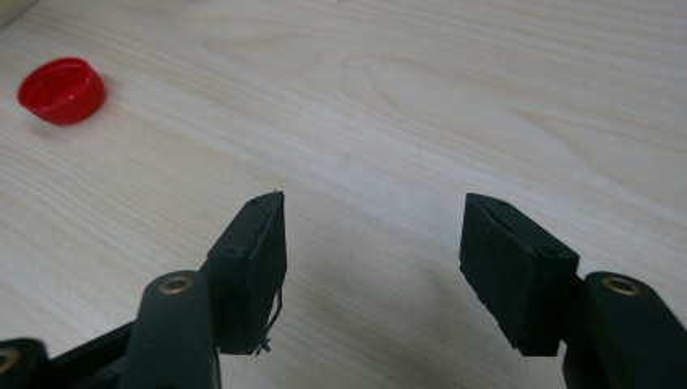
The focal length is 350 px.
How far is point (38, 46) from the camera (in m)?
0.192
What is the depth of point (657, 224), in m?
0.122
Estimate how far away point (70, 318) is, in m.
0.120
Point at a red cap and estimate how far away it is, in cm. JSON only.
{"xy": [62, 89], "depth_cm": 17.1}
